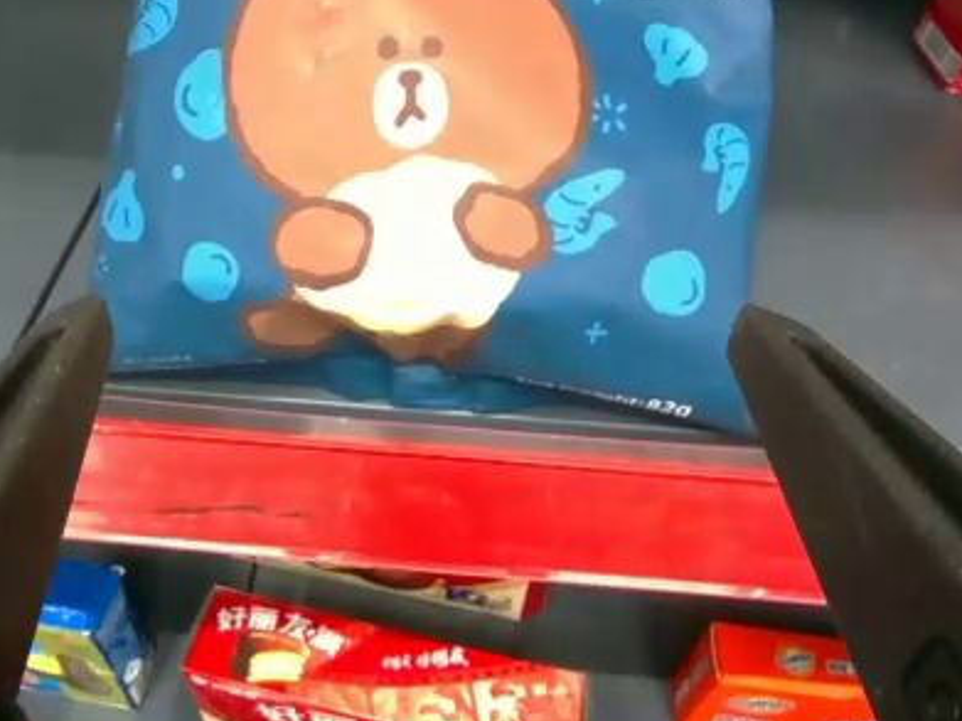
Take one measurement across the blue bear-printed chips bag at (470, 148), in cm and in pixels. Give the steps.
Real size ≈ 16.3 cm
Opposite edges: (119, 124), (757, 169)
Size in pixels = √((757 - 119)² + (169 - 124)²) = 640 px
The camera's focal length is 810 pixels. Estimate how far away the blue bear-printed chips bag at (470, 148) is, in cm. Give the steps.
Depth = focal length × real size / size in pixels = 810 × 16.3 / 640 = 20.6 cm
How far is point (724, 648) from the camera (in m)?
0.51
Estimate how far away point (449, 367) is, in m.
0.22
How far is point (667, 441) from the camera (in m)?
0.22
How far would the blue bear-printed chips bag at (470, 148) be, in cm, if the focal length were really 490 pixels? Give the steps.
Depth = focal length × real size / size in pixels = 490 × 16.3 / 640 = 12.5 cm
